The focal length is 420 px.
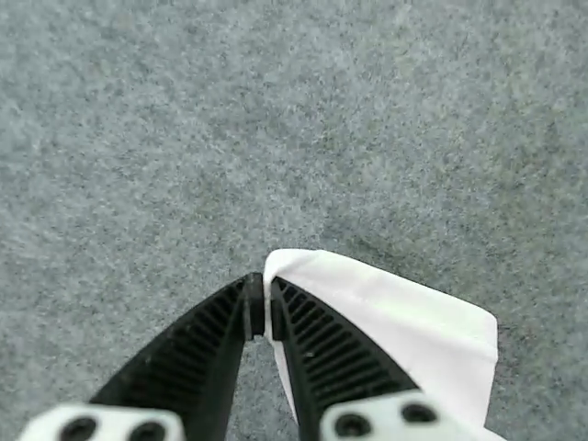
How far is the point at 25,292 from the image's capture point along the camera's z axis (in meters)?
0.169

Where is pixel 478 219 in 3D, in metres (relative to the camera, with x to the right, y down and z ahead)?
(0.079, 0.001, 0.172)

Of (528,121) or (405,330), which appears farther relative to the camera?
(528,121)

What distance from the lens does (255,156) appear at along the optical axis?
169 mm

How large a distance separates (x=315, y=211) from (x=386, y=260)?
35 millimetres

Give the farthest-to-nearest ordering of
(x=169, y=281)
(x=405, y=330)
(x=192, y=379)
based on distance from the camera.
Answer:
1. (x=169, y=281)
2. (x=405, y=330)
3. (x=192, y=379)

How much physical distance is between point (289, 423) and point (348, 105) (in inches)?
5.24

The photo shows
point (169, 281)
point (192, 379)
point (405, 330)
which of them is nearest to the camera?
point (192, 379)

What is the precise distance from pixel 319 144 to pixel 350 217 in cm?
3.2

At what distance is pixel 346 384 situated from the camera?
8.4 cm

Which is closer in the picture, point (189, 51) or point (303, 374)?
point (303, 374)

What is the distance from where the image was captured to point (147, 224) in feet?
0.555

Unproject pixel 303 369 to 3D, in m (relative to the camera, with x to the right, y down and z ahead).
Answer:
(0.004, 0.033, 0.091)

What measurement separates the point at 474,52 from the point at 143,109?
0.134 metres

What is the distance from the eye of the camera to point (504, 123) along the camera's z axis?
6.71 inches

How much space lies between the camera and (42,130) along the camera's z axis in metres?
0.166

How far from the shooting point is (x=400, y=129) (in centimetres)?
16.9

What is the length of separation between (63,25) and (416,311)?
173 mm

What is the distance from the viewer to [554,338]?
0.176 m

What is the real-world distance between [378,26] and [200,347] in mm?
139

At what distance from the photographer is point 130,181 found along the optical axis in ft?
0.551

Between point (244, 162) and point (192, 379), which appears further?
point (244, 162)

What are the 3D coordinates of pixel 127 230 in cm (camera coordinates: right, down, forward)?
(-6.4, 0.5, 16.9)
